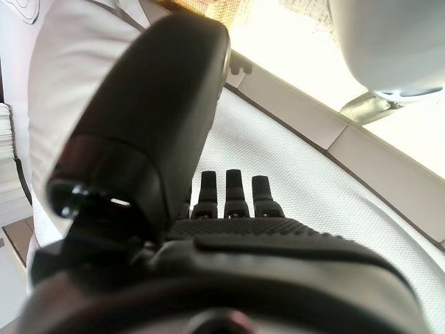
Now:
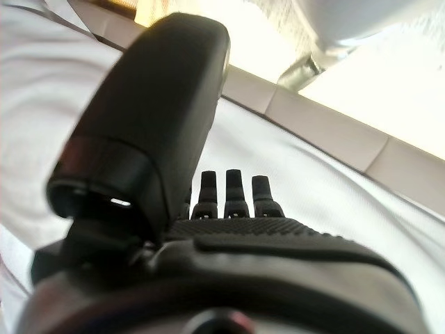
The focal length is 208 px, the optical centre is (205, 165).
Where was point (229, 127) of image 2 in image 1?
[289, 162]
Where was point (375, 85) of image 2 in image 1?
out of view
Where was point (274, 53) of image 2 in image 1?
[345, 79]
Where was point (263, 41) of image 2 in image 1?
[334, 64]
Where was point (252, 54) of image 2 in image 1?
[317, 76]
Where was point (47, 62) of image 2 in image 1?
[110, 61]
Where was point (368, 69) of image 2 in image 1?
out of view
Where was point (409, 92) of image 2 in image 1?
out of view
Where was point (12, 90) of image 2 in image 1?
[72, 83]
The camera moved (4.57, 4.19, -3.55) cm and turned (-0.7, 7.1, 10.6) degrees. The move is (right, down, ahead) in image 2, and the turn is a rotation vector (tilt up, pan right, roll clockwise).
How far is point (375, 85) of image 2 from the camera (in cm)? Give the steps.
In image 1: out of view, so can't triangulate
Depth by eye ≈ 52.9 cm
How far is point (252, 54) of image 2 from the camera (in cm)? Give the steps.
In image 1: (317, 76)
Lens distortion: small
With the camera's turn undone = (317, 76) rotated by (0.7, -7.1, -10.6) degrees = (269, 62)
Parallax in x = 269 - 252 = 17 px
Pixels from centre = 269 - 205 = 64 px
Depth = (focal length × move right - pixels from centre × move ahead) / parallax = (208 × 4.57 - 64 × (-3.55)) / 17 = (950.56 - (-227.2)) / 17 = 1177.76 / 17 = 69.3 cm
